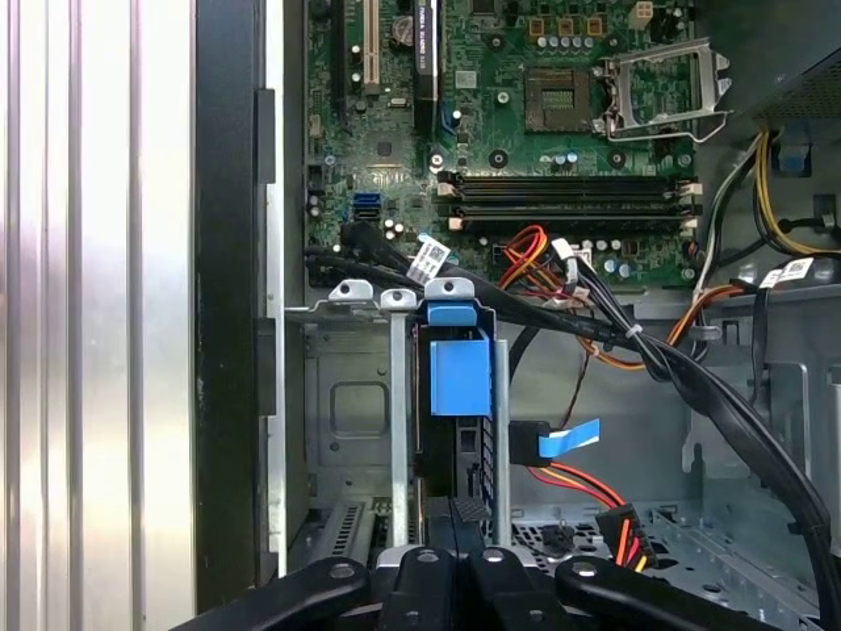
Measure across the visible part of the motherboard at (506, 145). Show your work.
Real span ≈ 24.3 cm
Edge pixels: (308, 145), (693, 145)
Span in the image = 693 - 308 = 385 px
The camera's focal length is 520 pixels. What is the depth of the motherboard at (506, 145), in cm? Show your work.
Depth = focal length · real span / span in the image = 520 · 24.3 / 385 = 32.8 cm
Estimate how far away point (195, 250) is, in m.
0.17
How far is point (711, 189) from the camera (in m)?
0.34
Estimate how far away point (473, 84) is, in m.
0.33
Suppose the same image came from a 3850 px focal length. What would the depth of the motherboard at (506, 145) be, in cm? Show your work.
Depth = focal length · real span / span in the image = 3850 · 24.3 / 385 = 243.0 cm
